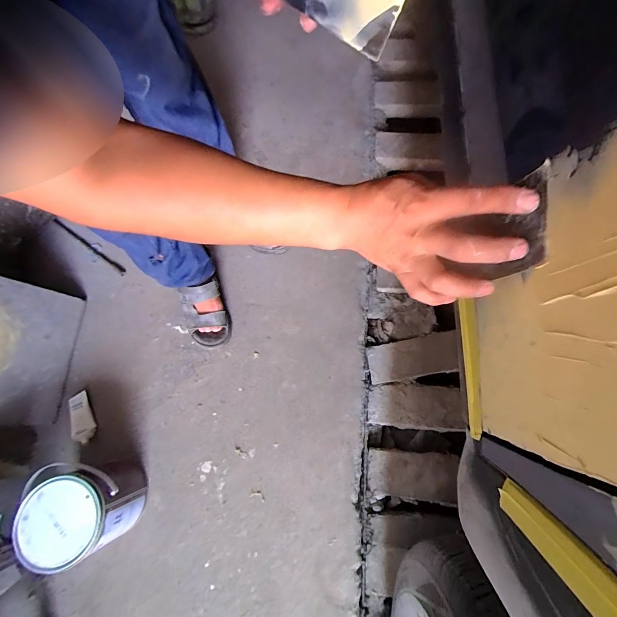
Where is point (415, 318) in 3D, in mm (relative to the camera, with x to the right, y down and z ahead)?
(298, 29, 854)

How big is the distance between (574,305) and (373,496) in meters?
0.73

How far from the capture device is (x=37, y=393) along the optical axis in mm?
734

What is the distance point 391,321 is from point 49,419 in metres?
0.86

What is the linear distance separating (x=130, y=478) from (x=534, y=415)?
0.76 meters

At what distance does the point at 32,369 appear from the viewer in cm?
73.5

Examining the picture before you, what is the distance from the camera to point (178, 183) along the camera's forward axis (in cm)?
25.0

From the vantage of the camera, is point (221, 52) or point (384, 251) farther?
point (221, 52)

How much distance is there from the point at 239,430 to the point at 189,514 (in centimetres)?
20.2

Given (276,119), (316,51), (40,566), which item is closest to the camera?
(40,566)

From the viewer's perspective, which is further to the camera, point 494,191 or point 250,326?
point 250,326

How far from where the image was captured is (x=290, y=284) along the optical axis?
0.87 metres

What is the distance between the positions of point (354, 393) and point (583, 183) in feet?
2.10

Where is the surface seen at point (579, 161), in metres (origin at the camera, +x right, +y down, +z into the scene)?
(0.174, -0.094, 0.198)

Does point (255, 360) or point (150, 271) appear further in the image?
point (255, 360)

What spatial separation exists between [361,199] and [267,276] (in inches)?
24.35

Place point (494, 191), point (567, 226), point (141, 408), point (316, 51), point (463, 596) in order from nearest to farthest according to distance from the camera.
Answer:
point (567, 226) → point (494, 191) → point (463, 596) → point (141, 408) → point (316, 51)

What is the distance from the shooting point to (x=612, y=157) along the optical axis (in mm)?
173

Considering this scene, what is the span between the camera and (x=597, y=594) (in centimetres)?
15.9

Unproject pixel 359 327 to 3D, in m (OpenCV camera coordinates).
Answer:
(0.134, 0.052, 0.809)

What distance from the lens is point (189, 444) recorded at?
2.439 ft

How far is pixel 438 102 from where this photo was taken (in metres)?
1.05

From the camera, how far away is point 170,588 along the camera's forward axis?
0.66 meters
